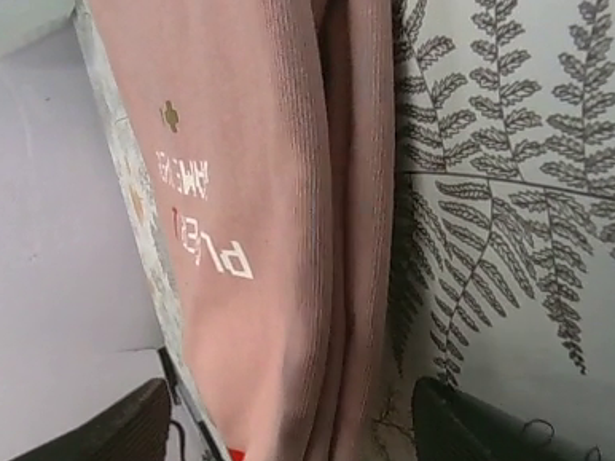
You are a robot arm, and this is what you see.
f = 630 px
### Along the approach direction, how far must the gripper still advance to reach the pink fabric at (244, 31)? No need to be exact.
About 5cm

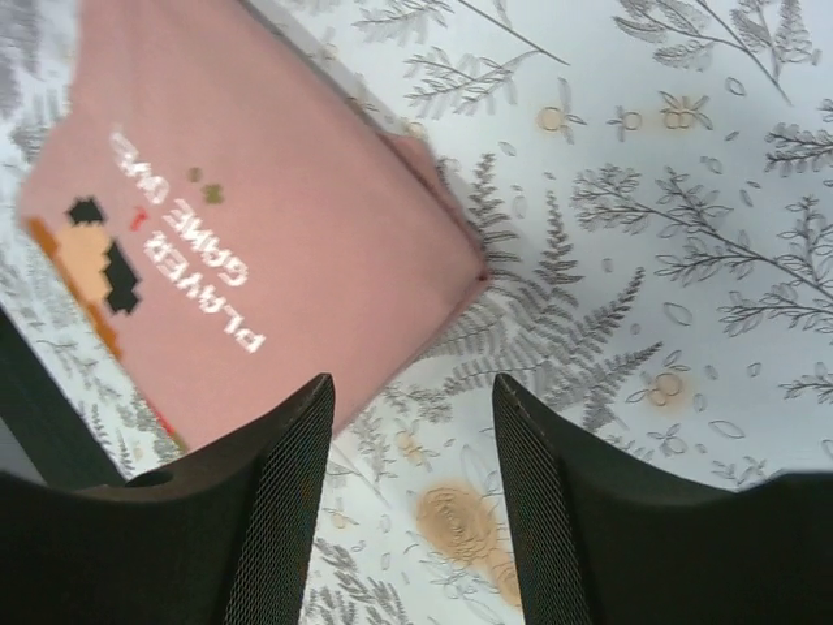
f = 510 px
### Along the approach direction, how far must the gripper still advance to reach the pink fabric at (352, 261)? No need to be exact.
About 8cm

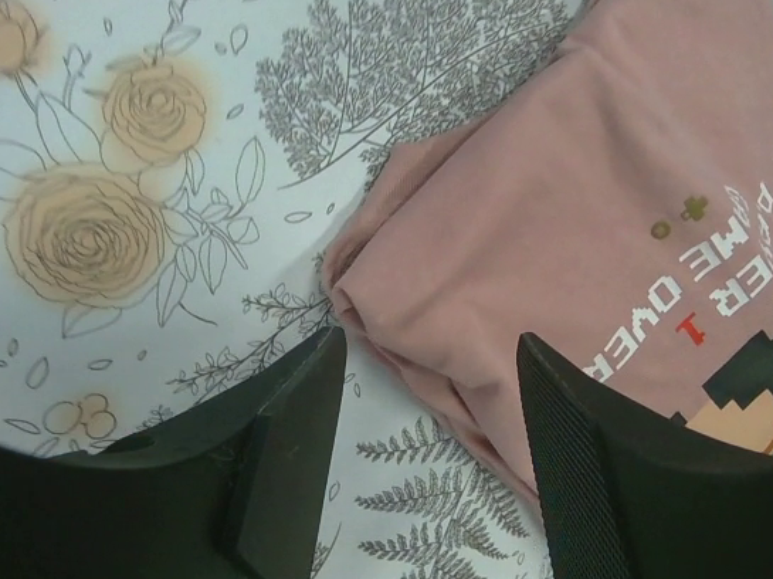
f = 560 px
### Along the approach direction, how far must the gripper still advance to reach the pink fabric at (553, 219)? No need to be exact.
About 6cm

